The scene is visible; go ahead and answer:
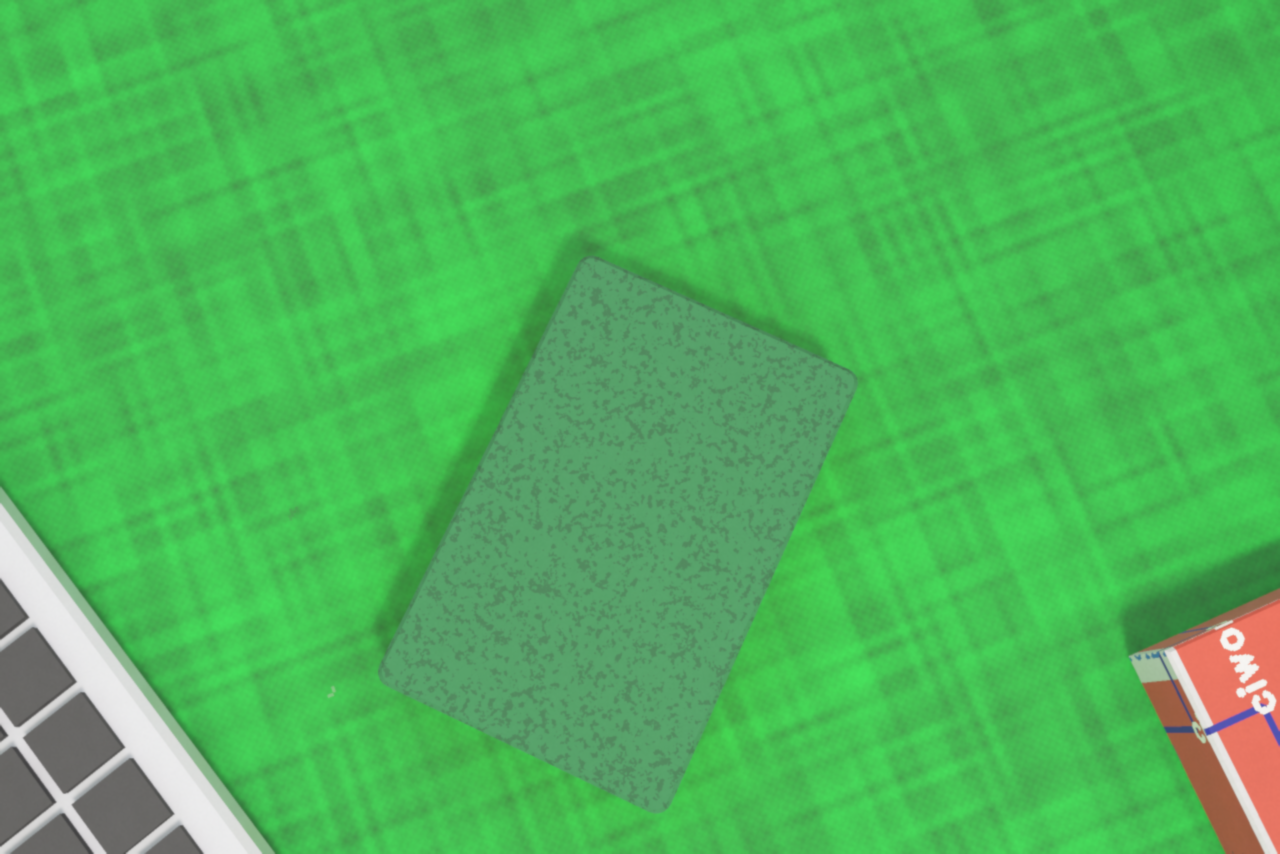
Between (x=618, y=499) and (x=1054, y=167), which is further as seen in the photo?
(x=1054, y=167)

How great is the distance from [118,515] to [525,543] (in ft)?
0.346

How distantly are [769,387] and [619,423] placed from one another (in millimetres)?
35

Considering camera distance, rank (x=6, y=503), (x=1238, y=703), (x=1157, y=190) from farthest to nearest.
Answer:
(x=1157, y=190) → (x=6, y=503) → (x=1238, y=703)

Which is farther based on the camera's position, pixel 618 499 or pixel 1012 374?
pixel 1012 374

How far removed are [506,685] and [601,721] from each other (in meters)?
0.022

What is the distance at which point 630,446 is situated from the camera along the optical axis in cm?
34.2

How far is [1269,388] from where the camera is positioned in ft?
1.222

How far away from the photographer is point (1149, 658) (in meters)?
0.345

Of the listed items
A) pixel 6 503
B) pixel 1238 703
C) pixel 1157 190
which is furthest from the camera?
pixel 1157 190

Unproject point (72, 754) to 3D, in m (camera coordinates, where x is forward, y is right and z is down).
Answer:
(0.337, -0.128, 0.074)

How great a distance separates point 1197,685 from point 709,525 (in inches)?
4.47

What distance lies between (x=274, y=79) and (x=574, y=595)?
16.0cm

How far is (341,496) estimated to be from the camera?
36.6 centimetres

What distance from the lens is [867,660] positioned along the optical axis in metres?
0.359

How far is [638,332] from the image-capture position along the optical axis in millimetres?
347

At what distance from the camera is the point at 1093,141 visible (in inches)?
15.18

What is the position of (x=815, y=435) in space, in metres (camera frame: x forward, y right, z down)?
(0.342, 0.040, 0.002)

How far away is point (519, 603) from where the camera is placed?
334mm

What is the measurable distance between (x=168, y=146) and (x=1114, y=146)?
0.797 feet

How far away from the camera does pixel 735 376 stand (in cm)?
34.5

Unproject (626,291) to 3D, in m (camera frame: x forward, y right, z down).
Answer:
(0.349, -0.003, -0.032)
